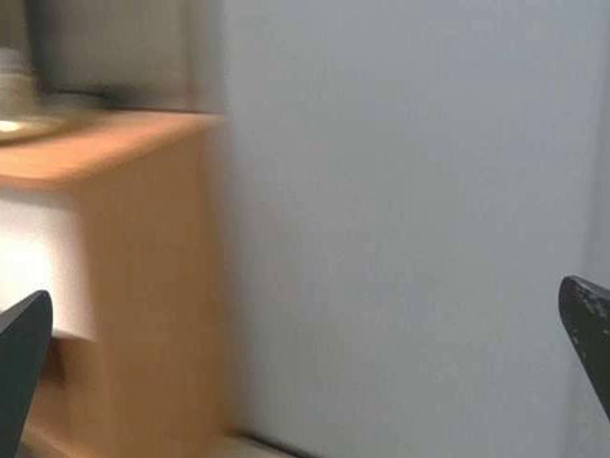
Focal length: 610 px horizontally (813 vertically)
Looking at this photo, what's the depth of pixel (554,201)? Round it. 68 cm
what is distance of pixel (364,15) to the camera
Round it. 70 cm
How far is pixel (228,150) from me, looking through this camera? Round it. 87 cm
